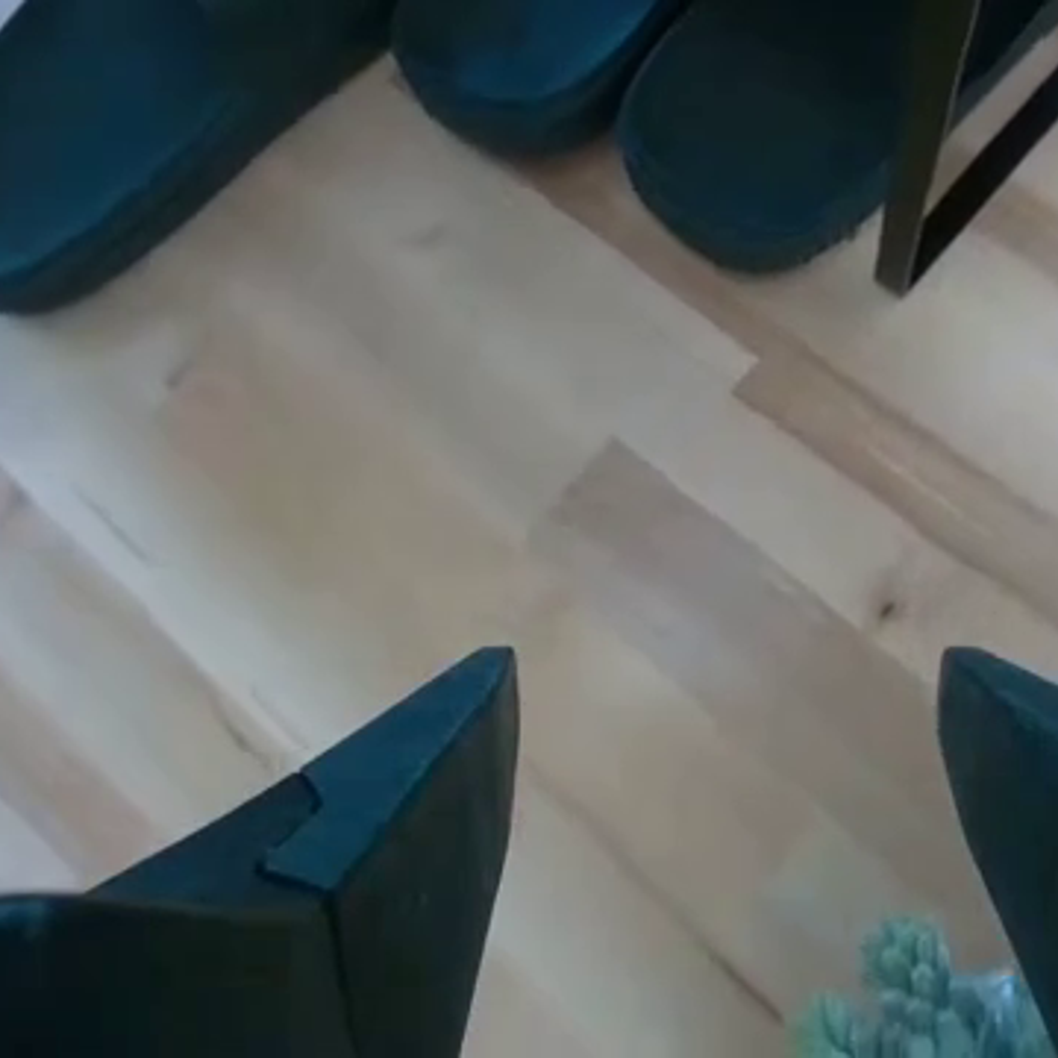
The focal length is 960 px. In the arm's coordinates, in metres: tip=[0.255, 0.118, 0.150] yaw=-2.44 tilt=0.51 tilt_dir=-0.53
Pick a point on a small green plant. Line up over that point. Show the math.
Small green plant: at (938, 1012)
Spot straight below the gripper: (807, 663)
Gap right in the image ≈ 0.027 m
Gap up in the image ≈ -0.063 m
Image right, in the arm's axes = (cos(yaw), sin(yaw)) = (cos(-2.44), sin(-2.44)) = (-0.764, -0.645)
Image up, in the arm's axes = (-sin(yaw), cos(yaw)) = (0.645, -0.764)
Move = gap right * image right + gap up * image up = 0.027 * (-0.764, -0.645) + (-0.063) * (0.645, -0.764) = (-0.061, 0.031) m
New position = tip + move = (0.255, 0.118) + (-0.061, 0.031) = (0.194, 0.149) m
Distance to move = sqrt((-0.061)^2 + 0.031^2) = 0.068 m
Already lined up (within 0.02 m)? 0.068 >= 0.02, so no
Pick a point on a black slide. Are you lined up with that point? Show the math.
Black slide: at (121, 98)
Spot straight below the gripper: (807, 663)
Gap right in the image ≈ -0.208 m
Gap up in the image ≈ 0.173 m
Image right, in the arm's axes = (cos(yaw), sin(yaw)) = (cos(-2.44), sin(-2.44)) = (-0.764, -0.645)
Image up, in the arm's axes = (-sin(yaw), cos(yaw)) = (0.645, -0.764)
Move = gap right * image right + gap up * image up = -0.208 * (-0.764, -0.645) + 0.173 * (0.645, -0.764) = (0.270, 0.002) m
New position = tip + move = (0.255, 0.118) + (0.270, 0.002) = (0.525, 0.120) m
Distance to move = sqrt(0.270^2 + 0.002^2) = 0.270 m
Lined up (within 0.02 m)? 0.270 >= 0.02, so no
